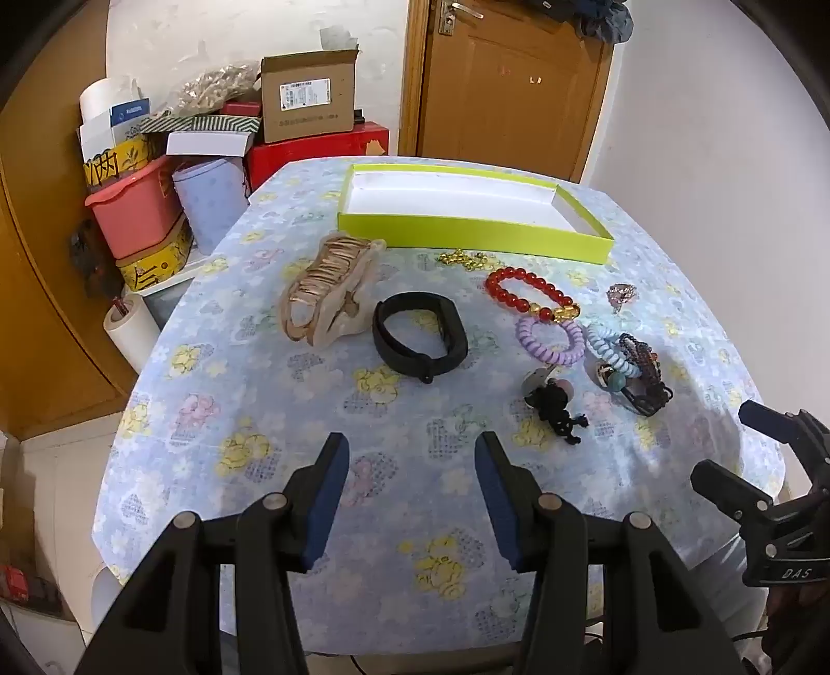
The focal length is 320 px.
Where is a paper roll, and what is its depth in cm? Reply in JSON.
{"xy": [136, 336], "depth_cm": 57.6}
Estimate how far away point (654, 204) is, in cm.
94.5
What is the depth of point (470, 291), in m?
0.24
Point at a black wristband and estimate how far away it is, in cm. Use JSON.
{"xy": [407, 362], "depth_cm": 17.5}
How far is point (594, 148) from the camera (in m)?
1.08
